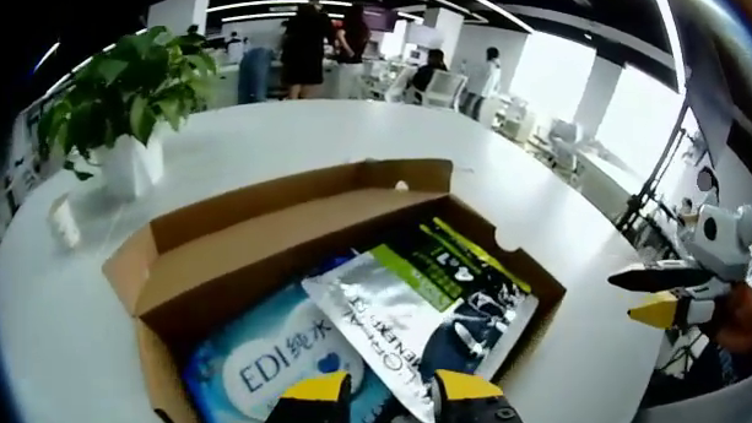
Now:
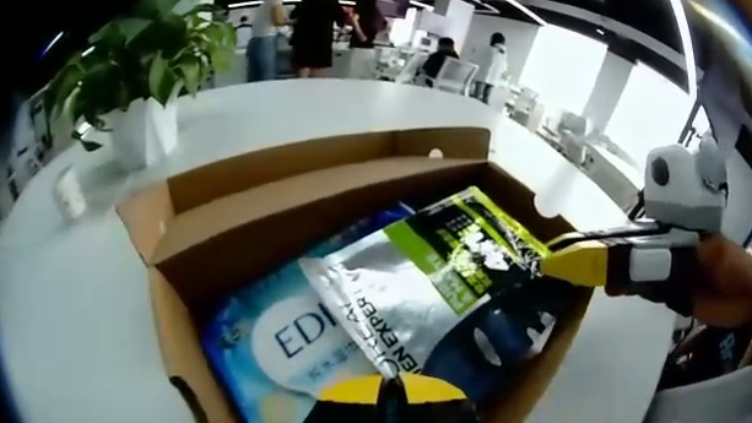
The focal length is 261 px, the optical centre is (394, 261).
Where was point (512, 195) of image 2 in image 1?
[474, 226]
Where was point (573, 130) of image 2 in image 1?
[564, 137]
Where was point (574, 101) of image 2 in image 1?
[564, 108]
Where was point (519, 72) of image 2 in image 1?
[509, 82]
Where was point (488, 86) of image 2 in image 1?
[481, 97]
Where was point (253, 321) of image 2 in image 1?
[224, 359]
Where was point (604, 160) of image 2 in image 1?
[594, 166]
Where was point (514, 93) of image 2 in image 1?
[504, 103]
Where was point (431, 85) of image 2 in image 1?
[420, 98]
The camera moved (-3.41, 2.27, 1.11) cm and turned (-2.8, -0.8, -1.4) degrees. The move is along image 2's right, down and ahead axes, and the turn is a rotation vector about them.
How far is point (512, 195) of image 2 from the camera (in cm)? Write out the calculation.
Match in image 1: (474, 226)
Lens distortion: too large to triangulate
Depth ≈ 22.8 cm
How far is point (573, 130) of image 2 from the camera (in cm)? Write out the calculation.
Match in image 1: (564, 137)
Lens distortion: too large to triangulate
Depth ≈ 299.2 cm
